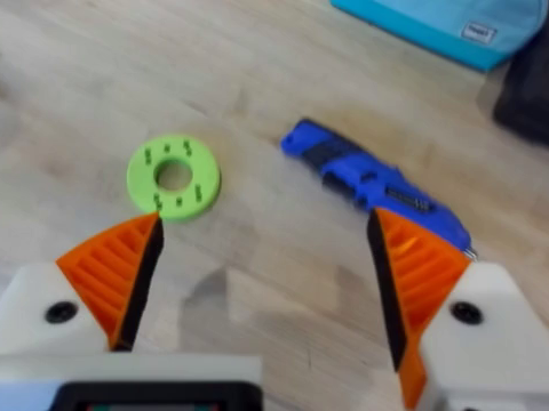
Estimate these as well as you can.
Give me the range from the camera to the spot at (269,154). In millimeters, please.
Roughly 435 mm from the viewpoint.
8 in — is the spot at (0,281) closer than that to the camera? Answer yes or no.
no
